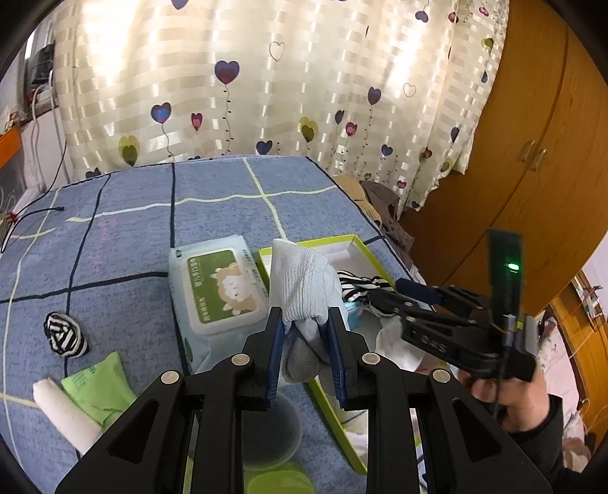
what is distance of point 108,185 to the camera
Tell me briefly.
The depth of point 108,185 is 33.9 cm.
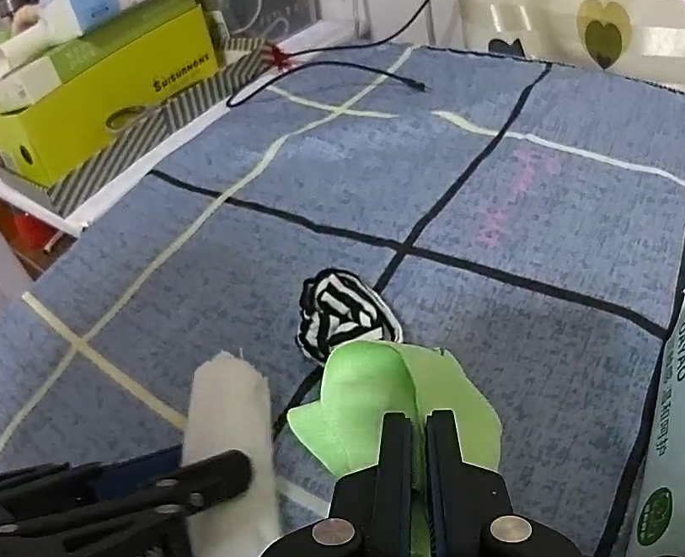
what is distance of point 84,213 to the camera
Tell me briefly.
The depth of point 84,213 is 45.6 cm.
